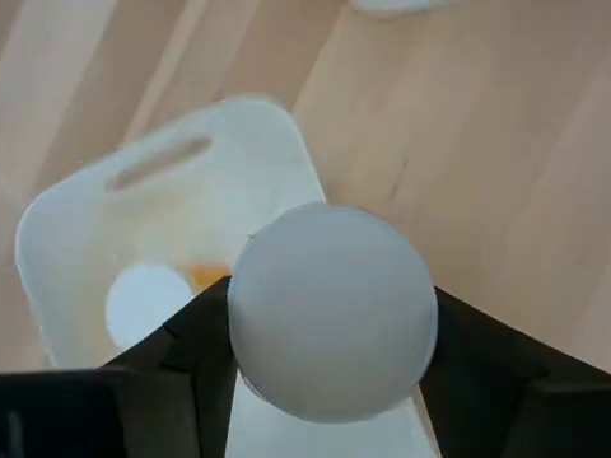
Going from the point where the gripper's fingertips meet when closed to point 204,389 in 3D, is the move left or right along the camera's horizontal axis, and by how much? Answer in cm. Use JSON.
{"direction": "left", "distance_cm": 2.5}

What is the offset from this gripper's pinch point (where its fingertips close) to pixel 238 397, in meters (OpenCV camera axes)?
(-0.046, 0.080, 0.132)

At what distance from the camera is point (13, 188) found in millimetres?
269

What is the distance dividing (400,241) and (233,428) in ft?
0.661

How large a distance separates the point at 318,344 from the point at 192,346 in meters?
0.027

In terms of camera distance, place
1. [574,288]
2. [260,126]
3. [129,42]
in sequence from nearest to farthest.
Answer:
[260,126] < [574,288] < [129,42]

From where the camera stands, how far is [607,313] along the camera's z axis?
21.7 centimetres

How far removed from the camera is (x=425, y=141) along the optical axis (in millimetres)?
234

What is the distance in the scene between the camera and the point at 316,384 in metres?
0.084

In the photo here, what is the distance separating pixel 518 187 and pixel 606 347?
94 mm

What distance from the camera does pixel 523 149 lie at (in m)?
0.227

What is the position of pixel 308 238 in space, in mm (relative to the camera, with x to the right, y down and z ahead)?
(1, 2, 88)

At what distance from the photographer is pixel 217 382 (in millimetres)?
82

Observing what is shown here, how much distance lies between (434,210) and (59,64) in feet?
0.850

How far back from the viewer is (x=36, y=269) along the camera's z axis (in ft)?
0.609

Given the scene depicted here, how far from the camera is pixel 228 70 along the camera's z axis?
251mm

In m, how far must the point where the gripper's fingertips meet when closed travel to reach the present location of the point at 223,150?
0.116

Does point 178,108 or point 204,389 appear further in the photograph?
point 178,108

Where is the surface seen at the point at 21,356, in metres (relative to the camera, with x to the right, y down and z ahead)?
(-0.190, 0.085, 0.265)

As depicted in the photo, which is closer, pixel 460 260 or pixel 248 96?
pixel 460 260

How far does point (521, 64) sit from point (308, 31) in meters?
0.121

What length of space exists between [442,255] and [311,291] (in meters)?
0.161

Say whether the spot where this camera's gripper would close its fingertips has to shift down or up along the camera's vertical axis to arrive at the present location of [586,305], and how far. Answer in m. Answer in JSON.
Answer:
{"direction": "down", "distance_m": 0.020}

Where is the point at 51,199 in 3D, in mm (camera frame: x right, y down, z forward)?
(-115, -14, 181)

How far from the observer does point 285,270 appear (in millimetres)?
87

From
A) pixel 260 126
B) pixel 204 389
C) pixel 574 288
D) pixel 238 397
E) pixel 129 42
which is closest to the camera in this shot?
pixel 204 389
